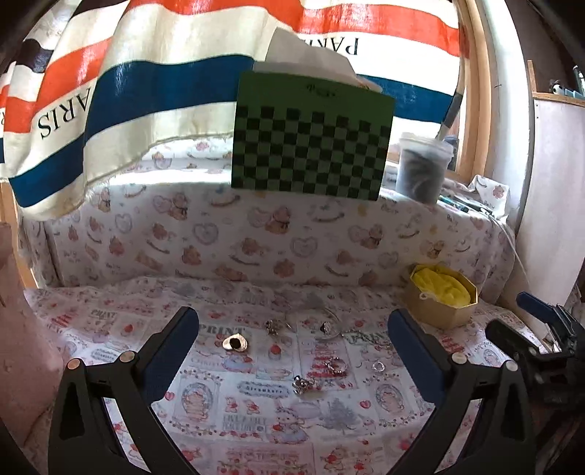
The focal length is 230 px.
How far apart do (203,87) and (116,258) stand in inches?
10.95

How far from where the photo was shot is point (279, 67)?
18.8cm

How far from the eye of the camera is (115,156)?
0.149 m

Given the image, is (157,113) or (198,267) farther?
(198,267)

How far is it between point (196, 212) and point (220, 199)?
3.7 cm

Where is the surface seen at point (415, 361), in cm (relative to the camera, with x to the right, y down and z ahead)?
(5.0, 4.7, 7.1)

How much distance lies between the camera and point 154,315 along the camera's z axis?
22.6 centimetres

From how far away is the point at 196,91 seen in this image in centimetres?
20.1

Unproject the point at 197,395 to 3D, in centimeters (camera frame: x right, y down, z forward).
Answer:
(-8.0, 12.9, 14.8)

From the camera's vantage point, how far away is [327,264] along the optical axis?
316 mm

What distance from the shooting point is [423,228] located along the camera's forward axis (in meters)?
0.301

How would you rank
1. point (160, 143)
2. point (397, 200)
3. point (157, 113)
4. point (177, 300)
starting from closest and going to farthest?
point (157, 113), point (160, 143), point (177, 300), point (397, 200)

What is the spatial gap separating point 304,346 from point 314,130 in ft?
0.743

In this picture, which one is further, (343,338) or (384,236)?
(384,236)

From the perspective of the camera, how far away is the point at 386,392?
0.167 meters

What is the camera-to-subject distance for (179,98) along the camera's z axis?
0.200 meters

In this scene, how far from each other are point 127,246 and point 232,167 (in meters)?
0.205

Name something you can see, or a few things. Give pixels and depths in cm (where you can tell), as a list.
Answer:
- pink bag (17, 347)
- octagonal gold box (438, 310): 24.4 cm
- bangle (324, 327)
- green checkered tissue box (310, 136): 21.4 cm
- dark stone (235, 344): 20.6 cm
- striped towel (109, 91)
